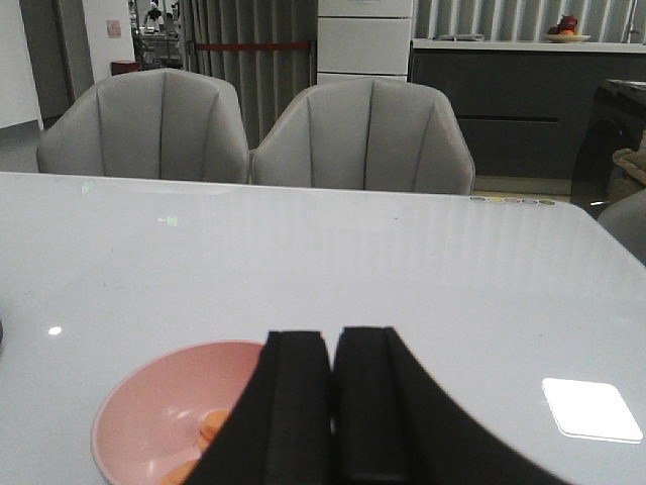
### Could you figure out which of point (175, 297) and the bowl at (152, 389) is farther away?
point (175, 297)

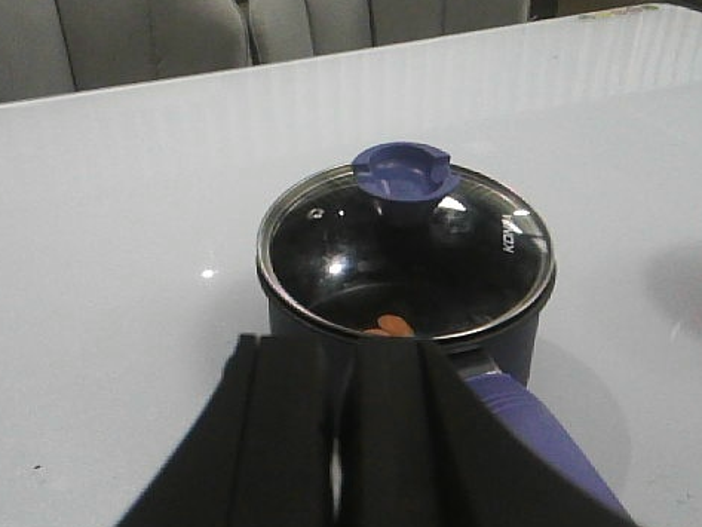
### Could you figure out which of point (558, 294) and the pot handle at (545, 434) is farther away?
point (558, 294)

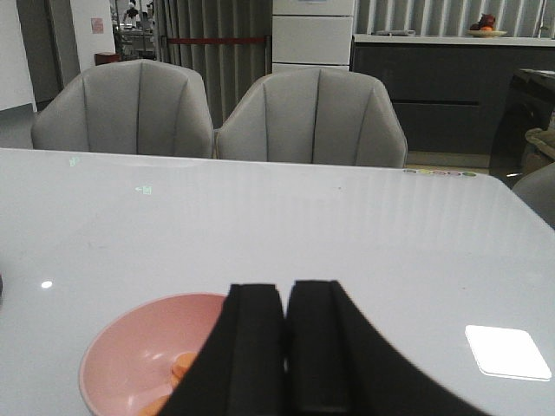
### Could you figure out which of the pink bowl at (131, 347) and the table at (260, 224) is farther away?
table

